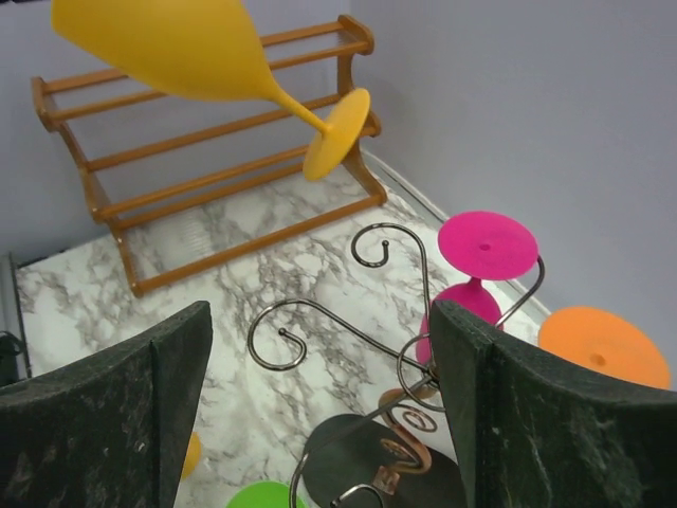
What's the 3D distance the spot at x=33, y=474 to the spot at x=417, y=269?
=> The distance is about 70.5 centimeters.
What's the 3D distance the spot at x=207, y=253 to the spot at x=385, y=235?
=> The distance is about 33.2 centimeters.
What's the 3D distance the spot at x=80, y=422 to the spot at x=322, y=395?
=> The distance is about 54.7 centimeters.
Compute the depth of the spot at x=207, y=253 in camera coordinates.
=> Looks like 76.3 centimeters.
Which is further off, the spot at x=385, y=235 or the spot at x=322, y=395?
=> The spot at x=385, y=235 is further.
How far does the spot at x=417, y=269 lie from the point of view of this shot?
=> That's 74.2 centimeters.
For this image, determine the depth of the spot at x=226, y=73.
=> It's 23.8 centimeters away.
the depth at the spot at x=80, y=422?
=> Estimated at 7.0 centimeters.
